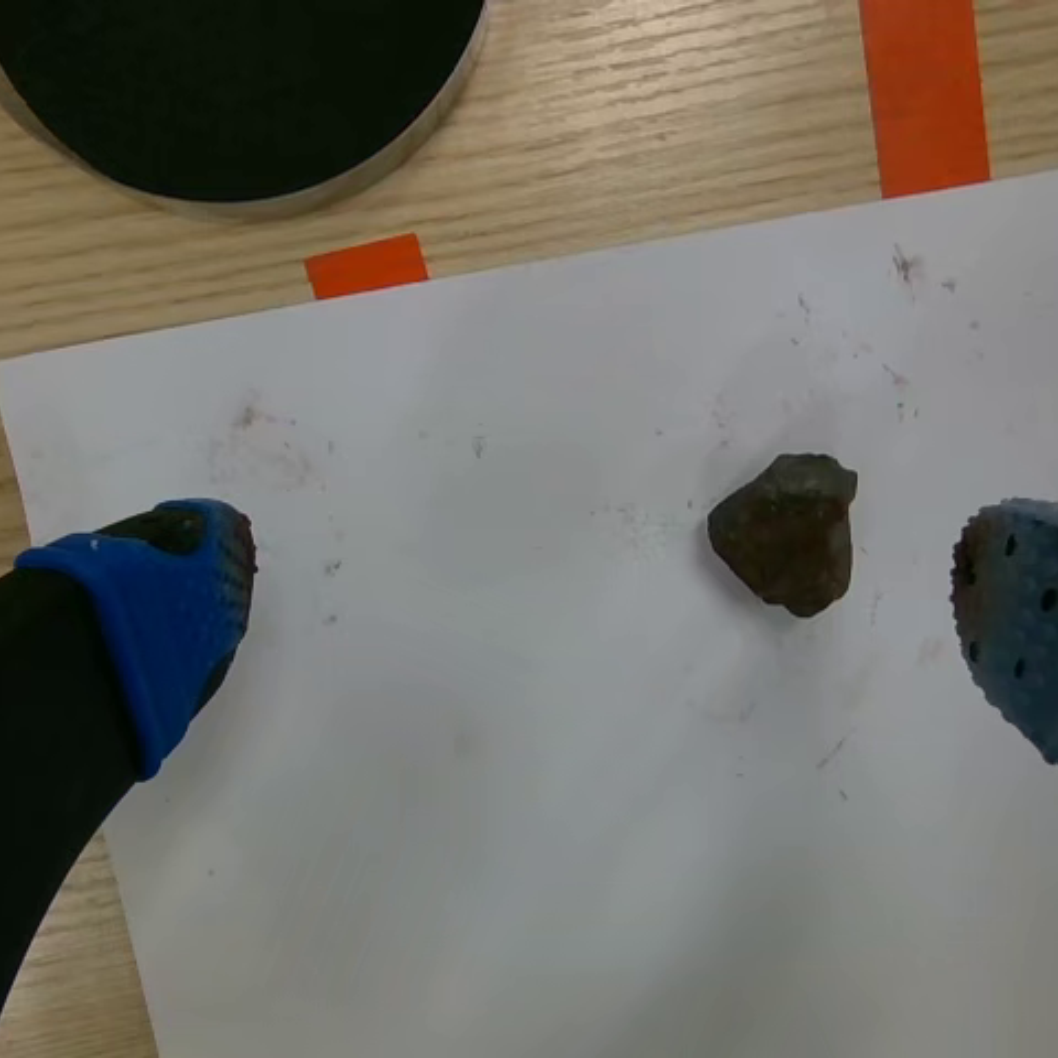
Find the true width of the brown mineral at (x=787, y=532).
2.4 cm

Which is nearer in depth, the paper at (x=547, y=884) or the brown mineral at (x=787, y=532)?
The brown mineral

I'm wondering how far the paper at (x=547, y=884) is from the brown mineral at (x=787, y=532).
8.1 cm

